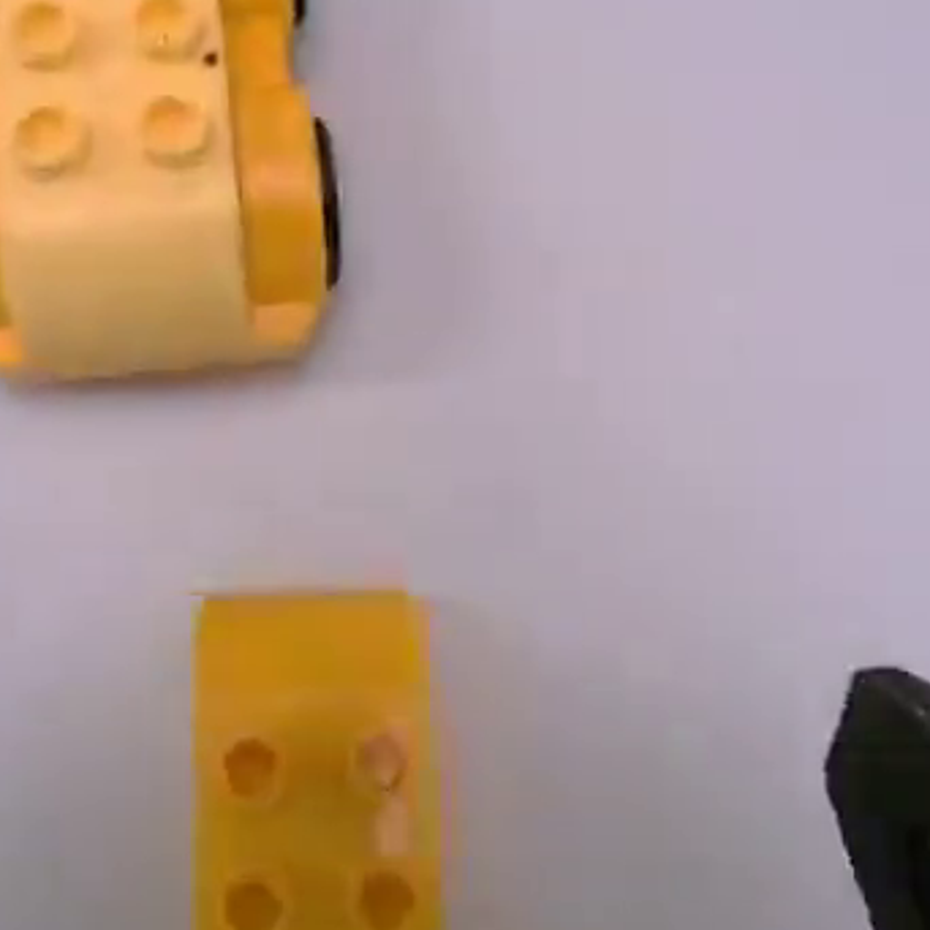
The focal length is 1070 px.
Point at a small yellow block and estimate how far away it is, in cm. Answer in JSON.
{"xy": [316, 675], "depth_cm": 13.6}
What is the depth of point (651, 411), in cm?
17.5
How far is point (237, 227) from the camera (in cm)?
14.1
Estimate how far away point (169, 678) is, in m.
0.16
